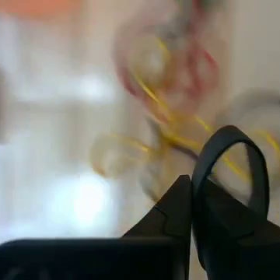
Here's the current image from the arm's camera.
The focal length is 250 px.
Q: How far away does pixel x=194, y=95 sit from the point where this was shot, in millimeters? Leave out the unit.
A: 154
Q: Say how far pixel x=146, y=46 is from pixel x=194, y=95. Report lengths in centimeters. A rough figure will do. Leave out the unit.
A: 5
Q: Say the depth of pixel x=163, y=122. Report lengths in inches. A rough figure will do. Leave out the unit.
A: 7
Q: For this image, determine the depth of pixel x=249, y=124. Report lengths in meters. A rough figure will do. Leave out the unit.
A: 0.13
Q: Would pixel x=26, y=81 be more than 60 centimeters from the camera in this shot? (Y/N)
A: N
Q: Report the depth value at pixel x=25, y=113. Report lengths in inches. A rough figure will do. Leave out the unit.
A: 12
